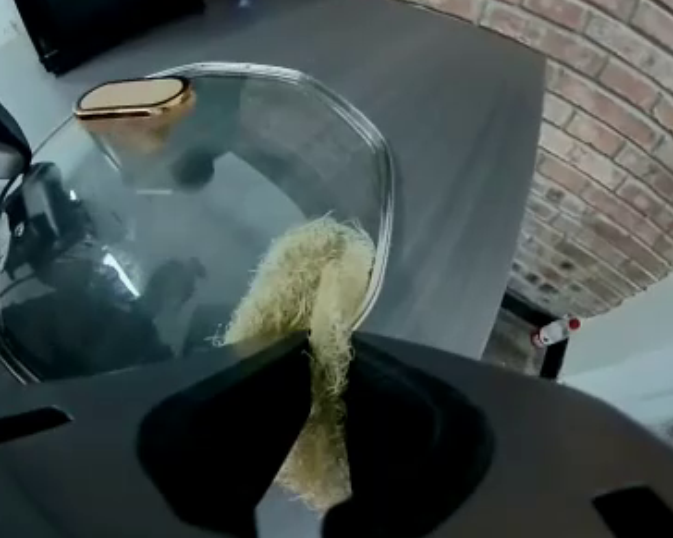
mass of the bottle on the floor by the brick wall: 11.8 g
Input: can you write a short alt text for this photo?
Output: a dark gripper holds a clump of pale, stringy fibres over a clear glass surface on a grey tabletop.
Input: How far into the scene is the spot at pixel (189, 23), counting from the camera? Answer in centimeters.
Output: ~29.1 centimetres
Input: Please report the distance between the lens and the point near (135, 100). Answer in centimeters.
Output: ~10.2 centimetres
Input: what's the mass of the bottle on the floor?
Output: 11.8 g
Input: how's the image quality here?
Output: a bit soft, with wide-angle distortion
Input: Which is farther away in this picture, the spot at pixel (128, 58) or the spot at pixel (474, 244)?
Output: The spot at pixel (128, 58)
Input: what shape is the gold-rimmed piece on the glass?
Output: it's an elongated oval with rounded ends, like a pill.
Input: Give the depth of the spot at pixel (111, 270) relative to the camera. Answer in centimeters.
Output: ~13.8 centimetres
